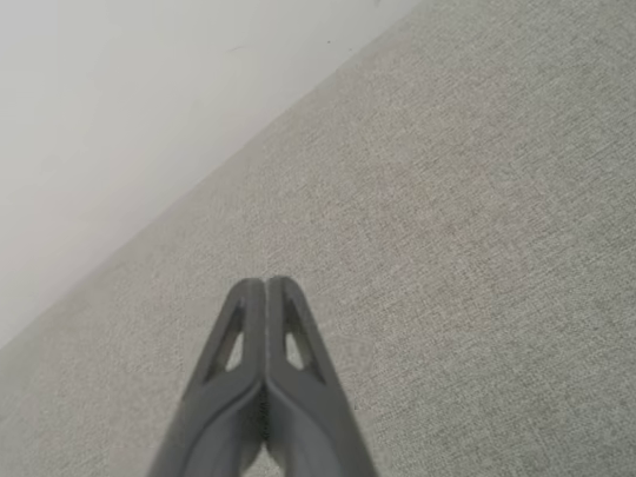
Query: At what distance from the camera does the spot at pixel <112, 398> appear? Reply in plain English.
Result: The distance between the lens and the spot at pixel <112, 398> is 34 centimeters.
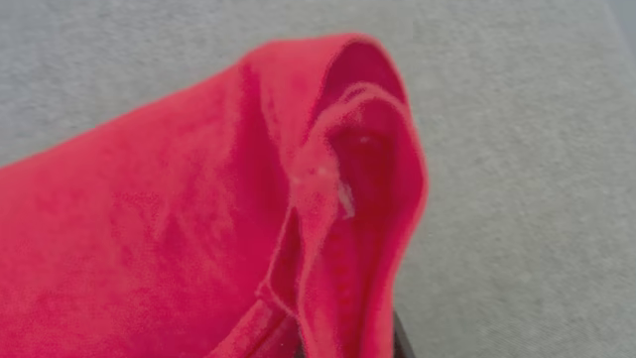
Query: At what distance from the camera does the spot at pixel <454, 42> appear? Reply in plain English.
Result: The distance between the lens and the spot at pixel <454, 42> is 21 centimeters.
